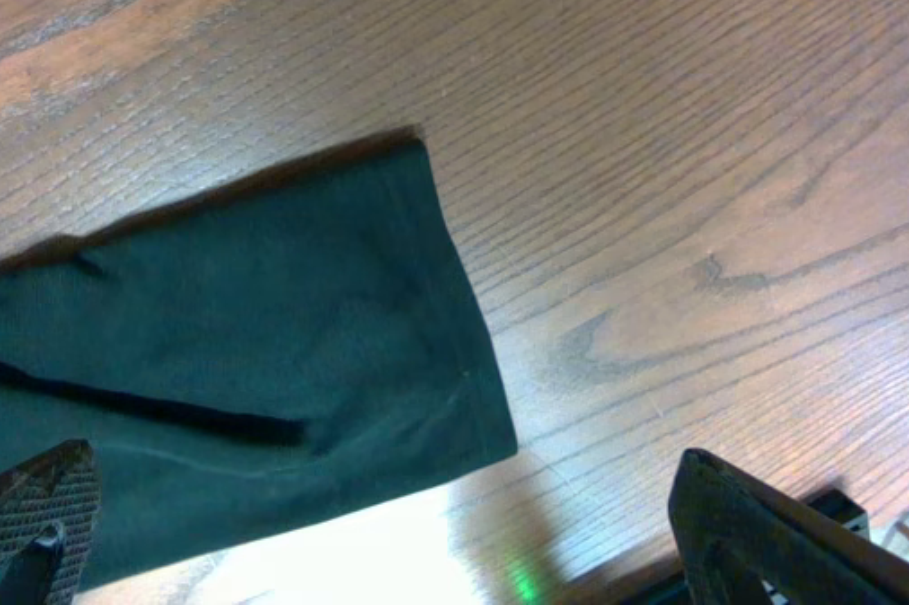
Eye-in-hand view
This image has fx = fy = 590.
1. Exercise: find the lateral displacement from the fingertips to the dark fabric at pixel (252, 343). In centimetres, please. Answer in a sentence.
The left/right displacement of the dark fabric at pixel (252, 343) relative to the tool tip is 5.4 centimetres to the left.
2. The dark fabric at pixel (252, 343): how far in front of the fingers, along the direction the hand points in centimetres? Answer in a sentence.
Along the gripper's pointing direction, the dark fabric at pixel (252, 343) lies ahead of the fingertips by 13.3 centimetres.
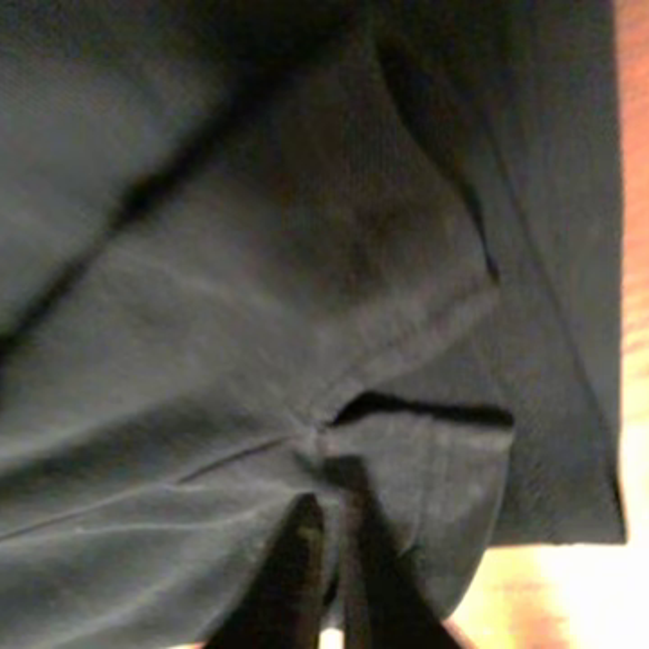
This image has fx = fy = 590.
3. Exercise: find the lateral displacement from the fingertips to the black fabric at pixel (76, 354). In centimetres, please. Answer in a sentence.
The left/right displacement of the black fabric at pixel (76, 354) relative to the tool tip is 6.1 centimetres to the left.
4. The black fabric at pixel (76, 354): how far in front of the fingers, along the direction the hand points in centimetres? Answer in a sentence.
Along the gripper's pointing direction, the black fabric at pixel (76, 354) lies ahead of the fingertips by 5.0 centimetres.
